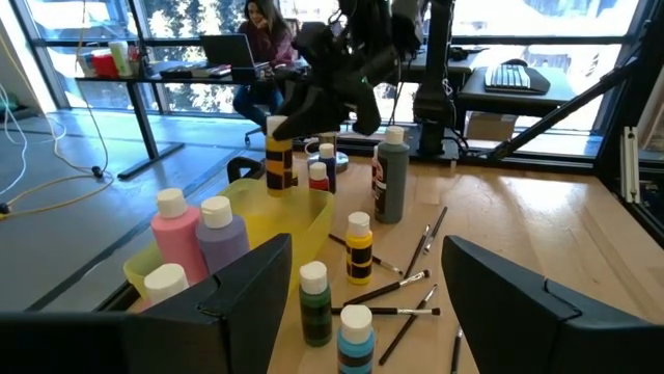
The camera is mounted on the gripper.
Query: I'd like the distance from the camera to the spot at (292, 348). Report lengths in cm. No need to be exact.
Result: It's 37 centimetres away.
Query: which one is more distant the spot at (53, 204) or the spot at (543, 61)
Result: The more distant is the spot at (543, 61).
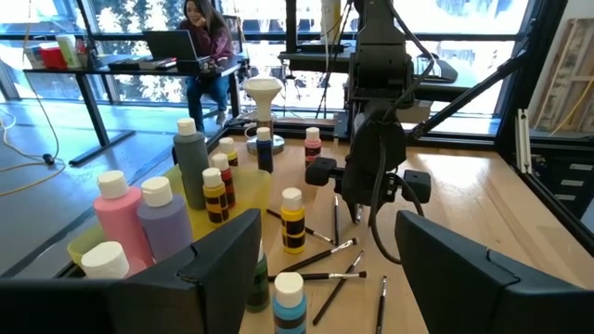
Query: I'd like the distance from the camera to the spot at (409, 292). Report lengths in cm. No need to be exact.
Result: It's 39 centimetres away.
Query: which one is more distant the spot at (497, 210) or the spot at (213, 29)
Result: The more distant is the spot at (213, 29).
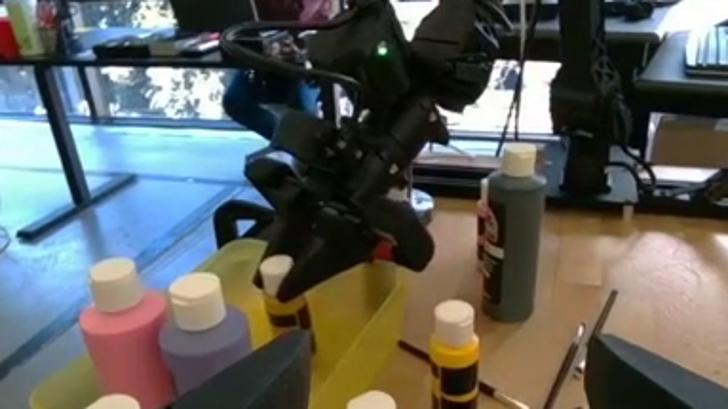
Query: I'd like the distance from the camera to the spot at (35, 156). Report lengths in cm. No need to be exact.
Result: It's 372 centimetres away.
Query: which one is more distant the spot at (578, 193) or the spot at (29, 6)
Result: The more distant is the spot at (29, 6).
